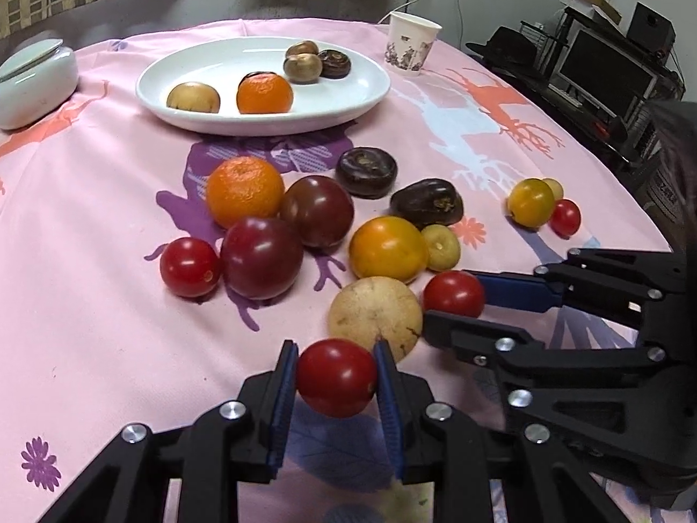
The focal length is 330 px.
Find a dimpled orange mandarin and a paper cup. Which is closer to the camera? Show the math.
Dimpled orange mandarin: pixel (244, 191), depth ≈ 16.5 cm
Paper cup: pixel (412, 45), depth ≈ 35.3 cm
Compare the depths: 16.5 < 35.3
Answer: dimpled orange mandarin
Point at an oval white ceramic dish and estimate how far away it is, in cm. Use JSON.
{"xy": [367, 85], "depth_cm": 31.7}
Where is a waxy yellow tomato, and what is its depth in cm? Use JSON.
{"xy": [389, 249], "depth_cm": 15.7}
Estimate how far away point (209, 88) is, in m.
0.222
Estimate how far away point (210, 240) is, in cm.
17.8
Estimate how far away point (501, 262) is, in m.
0.205
